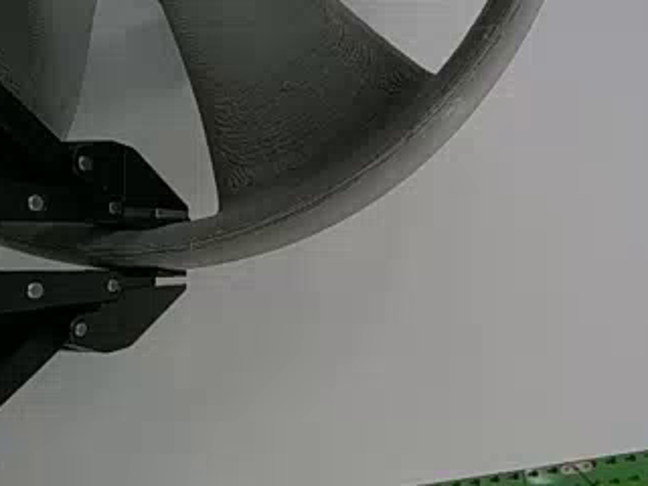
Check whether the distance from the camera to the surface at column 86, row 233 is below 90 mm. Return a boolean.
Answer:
false
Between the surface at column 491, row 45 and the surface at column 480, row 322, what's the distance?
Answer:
169 mm
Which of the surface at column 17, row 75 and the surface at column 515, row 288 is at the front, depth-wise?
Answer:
the surface at column 17, row 75
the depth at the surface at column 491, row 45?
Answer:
113 mm
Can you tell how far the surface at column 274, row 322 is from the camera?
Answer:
259 mm
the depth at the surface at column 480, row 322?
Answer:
243 mm
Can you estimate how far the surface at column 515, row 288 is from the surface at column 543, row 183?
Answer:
63 mm
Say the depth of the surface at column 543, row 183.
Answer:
241 mm
